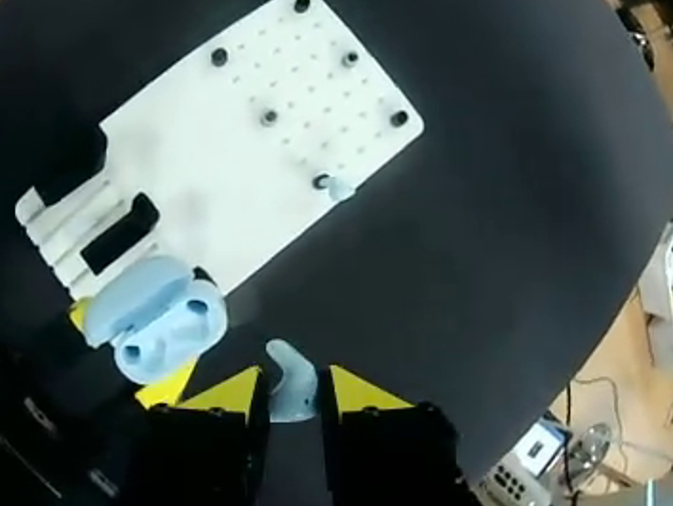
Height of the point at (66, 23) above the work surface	0.0 cm
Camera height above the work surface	29.3 cm
